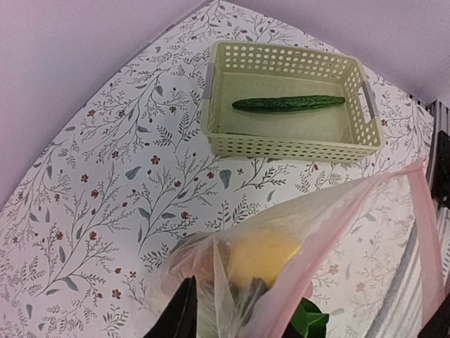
axial distance tip to the basket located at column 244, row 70	44 cm
offset from gripper axis to the cucumber	Right 13 cm and up 1 cm
side offset from the gripper to the basket	Right 4 cm
Fingers up or down in cam image for the basket	Up
